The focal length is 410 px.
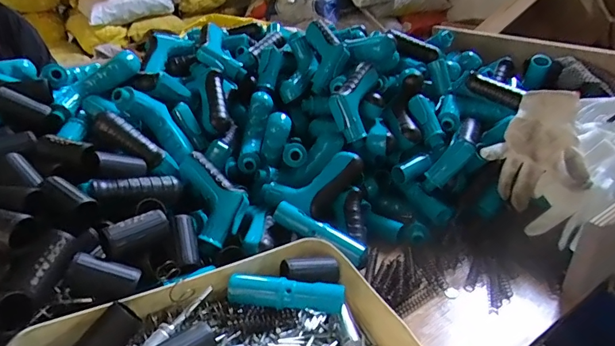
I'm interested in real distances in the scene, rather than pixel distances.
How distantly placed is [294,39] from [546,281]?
1.734 ft

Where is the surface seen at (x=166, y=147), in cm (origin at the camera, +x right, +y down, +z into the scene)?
(-20.1, -3.7, 58.5)

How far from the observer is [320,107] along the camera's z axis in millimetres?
660

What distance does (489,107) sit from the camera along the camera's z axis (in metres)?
0.641

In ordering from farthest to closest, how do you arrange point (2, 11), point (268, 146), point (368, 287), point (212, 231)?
point (2, 11), point (268, 146), point (212, 231), point (368, 287)

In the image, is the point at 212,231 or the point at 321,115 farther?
the point at 321,115

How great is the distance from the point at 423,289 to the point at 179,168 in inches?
13.61

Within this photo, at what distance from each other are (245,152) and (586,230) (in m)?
0.435

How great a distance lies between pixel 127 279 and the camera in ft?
1.275

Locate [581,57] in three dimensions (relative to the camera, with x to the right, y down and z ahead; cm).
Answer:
(43.2, -18.1, 64.4)

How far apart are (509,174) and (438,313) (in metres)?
0.220

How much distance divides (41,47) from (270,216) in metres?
1.227

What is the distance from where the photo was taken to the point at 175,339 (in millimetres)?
349

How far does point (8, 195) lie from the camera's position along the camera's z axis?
0.389 m

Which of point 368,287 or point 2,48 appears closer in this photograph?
point 368,287

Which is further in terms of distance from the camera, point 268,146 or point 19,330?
point 268,146

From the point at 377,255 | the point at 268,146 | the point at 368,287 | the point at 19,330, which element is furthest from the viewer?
the point at 268,146

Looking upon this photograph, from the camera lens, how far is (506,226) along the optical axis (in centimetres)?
55.0

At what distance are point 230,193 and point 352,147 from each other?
8.33 inches

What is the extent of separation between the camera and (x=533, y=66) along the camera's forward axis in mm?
686

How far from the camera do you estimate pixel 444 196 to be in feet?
1.948

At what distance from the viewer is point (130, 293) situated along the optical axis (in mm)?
392

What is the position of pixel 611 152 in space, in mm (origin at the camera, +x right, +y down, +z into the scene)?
(399, -28, 538)
